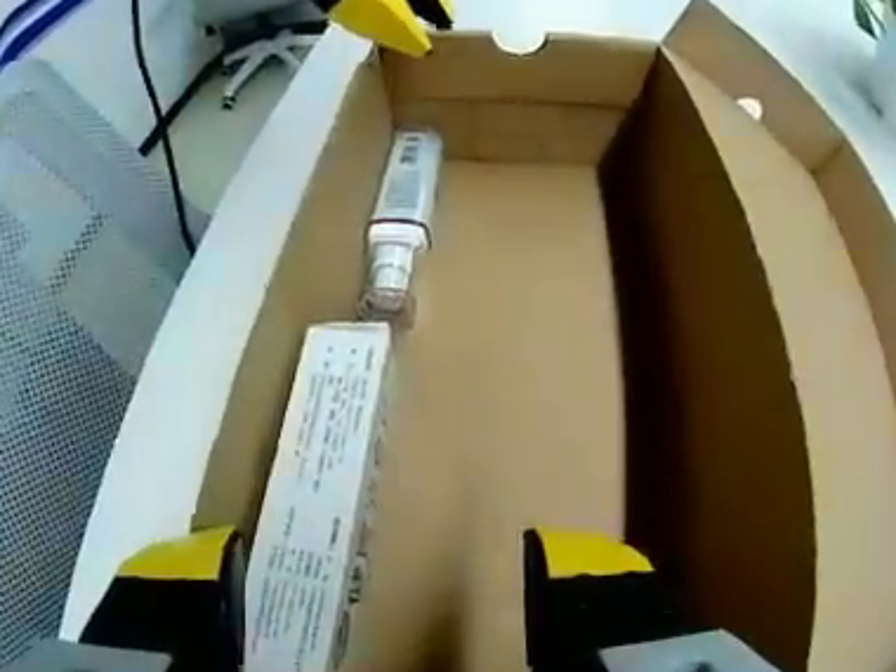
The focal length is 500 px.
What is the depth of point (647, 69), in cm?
20.8
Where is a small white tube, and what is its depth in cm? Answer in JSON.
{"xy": [409, 189], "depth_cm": 24.3}
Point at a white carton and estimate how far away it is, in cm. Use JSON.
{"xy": [302, 595], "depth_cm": 11.6}
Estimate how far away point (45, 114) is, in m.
0.214
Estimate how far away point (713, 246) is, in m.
0.154
